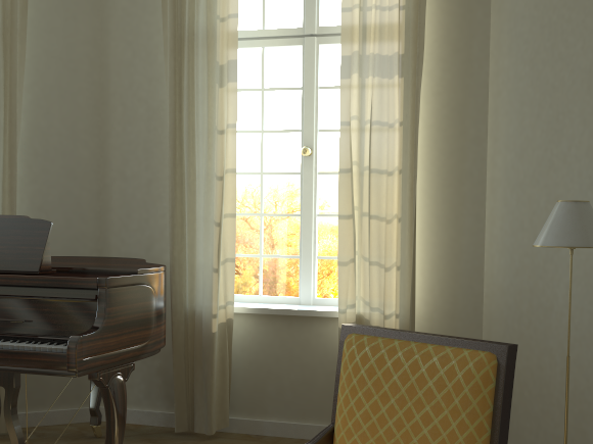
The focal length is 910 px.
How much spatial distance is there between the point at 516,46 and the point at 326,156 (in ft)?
4.99

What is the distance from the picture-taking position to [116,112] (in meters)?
6.40

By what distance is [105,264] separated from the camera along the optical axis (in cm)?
487

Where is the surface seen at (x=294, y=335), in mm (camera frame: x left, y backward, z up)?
(10, -5957, -749)

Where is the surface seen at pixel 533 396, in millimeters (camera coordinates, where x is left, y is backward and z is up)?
(-1359, -5111, -1003)

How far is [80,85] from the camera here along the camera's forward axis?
638 cm

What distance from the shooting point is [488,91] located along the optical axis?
556 cm

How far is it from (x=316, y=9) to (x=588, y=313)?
281cm

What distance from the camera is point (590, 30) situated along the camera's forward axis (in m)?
4.79

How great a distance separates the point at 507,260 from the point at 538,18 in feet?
4.59

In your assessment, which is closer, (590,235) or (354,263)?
(590,235)

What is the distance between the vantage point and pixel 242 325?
608 cm

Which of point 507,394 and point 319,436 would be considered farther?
point 319,436

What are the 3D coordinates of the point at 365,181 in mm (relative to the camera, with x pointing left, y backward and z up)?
(-430, -5654, 253)

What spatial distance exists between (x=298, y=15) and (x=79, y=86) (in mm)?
1582

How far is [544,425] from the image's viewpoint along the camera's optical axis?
5019mm

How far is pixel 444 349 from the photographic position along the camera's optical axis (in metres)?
2.61

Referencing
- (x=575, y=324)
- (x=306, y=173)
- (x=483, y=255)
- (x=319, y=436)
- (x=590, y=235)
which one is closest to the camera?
(x=319, y=436)

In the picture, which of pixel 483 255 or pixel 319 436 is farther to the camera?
pixel 483 255

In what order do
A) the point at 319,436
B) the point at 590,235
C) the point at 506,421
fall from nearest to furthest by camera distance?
the point at 506,421 < the point at 319,436 < the point at 590,235

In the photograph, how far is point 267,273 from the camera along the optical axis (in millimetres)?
6362

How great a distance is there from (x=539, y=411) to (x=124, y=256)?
3.02m

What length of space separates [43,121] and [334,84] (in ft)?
6.54
